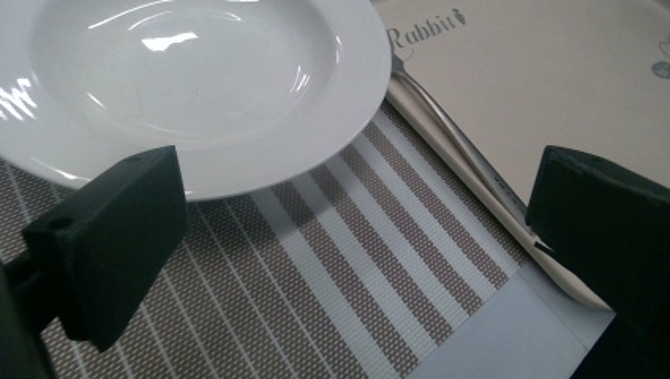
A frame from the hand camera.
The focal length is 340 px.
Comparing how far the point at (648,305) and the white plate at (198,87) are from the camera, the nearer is the point at (648,305).
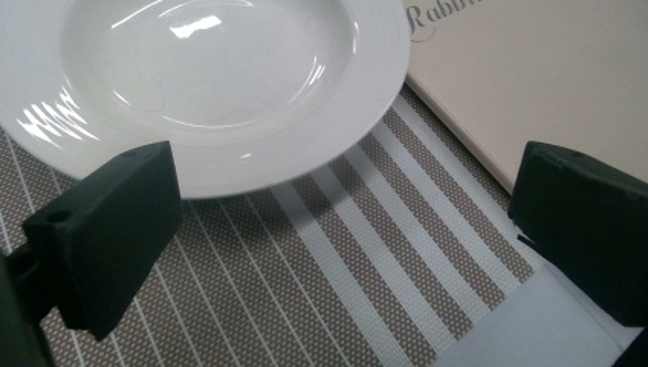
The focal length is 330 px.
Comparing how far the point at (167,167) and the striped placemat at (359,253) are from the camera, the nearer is the point at (167,167).
